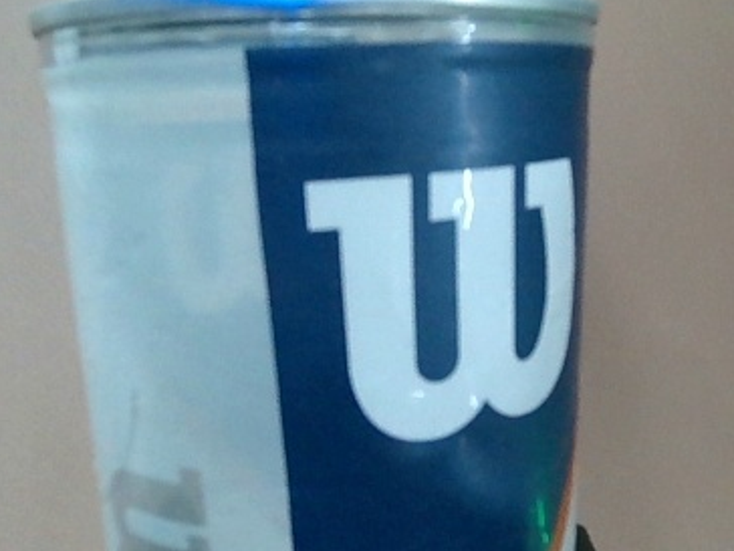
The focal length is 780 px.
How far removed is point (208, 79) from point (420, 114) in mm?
22

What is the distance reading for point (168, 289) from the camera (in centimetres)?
8.9

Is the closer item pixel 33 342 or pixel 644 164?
pixel 33 342

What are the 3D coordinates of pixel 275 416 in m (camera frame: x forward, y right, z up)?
(0.088, -0.010, -0.016)

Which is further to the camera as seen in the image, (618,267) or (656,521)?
(618,267)

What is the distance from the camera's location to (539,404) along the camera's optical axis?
0.097 m

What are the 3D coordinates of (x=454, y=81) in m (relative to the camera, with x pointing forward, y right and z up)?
(0.082, 0.009, 0.020)

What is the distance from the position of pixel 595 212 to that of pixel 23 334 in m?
0.264

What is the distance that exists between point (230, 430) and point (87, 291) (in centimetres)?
2.7

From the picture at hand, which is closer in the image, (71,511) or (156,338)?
(156,338)

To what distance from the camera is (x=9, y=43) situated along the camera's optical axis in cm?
37.6

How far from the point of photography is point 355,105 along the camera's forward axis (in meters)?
0.081

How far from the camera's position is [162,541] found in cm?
9.7

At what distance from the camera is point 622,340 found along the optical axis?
0.356 metres

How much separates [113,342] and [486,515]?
0.163 ft

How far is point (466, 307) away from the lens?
88mm

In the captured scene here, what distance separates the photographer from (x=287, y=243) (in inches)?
3.30
